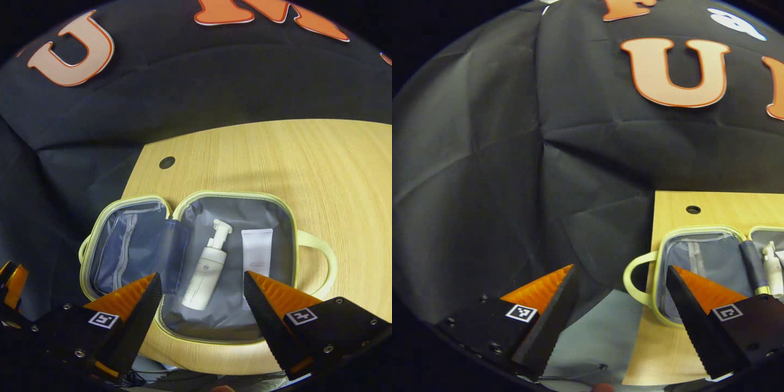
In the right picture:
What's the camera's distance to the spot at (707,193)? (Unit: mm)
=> Its depth is about 628 mm.
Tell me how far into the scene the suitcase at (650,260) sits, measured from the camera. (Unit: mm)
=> Somewhere near 357 mm.
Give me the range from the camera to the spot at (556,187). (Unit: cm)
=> About 69 cm.
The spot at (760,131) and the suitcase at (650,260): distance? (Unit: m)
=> I'd say 0.62 m.
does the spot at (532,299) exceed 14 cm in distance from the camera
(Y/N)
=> N
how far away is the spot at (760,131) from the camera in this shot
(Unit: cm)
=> It's about 33 cm away.
